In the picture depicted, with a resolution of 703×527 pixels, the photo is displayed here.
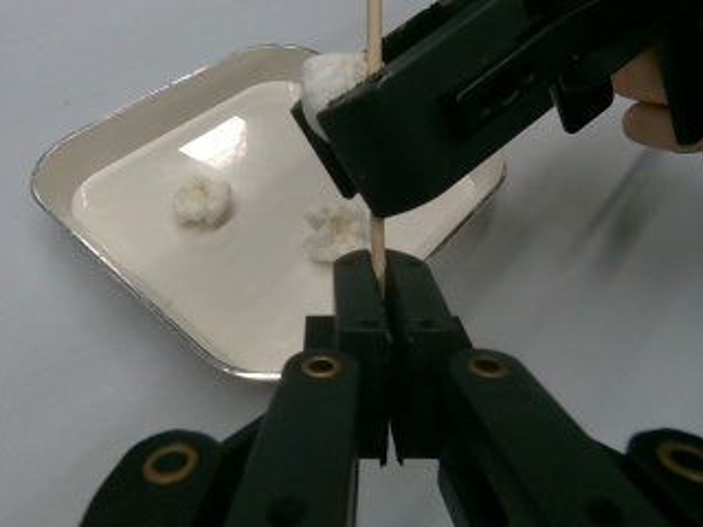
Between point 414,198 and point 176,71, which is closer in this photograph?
point 414,198

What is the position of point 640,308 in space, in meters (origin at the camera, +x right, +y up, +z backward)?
(0.106, -0.017, -0.179)

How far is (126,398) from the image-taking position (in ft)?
0.48

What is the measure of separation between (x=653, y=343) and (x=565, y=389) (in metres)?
0.04

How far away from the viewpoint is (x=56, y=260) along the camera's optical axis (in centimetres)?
17.6

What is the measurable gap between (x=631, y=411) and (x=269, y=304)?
122 mm

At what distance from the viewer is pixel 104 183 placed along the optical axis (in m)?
0.20

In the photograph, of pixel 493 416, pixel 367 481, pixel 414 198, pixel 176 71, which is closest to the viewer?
pixel 493 416

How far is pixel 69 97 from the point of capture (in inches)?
9.50

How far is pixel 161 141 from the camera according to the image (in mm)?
219

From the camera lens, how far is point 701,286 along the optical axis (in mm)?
187

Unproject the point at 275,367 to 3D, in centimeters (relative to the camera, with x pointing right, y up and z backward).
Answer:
(-2.5, -3.4, -15.3)

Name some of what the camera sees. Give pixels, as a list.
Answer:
- wooden skewer (374, 36)

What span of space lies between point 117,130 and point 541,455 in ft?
0.69

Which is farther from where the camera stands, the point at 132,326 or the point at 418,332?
the point at 132,326

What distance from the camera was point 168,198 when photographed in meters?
0.20

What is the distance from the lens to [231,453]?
2.49 inches

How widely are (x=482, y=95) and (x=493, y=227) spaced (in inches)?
4.81
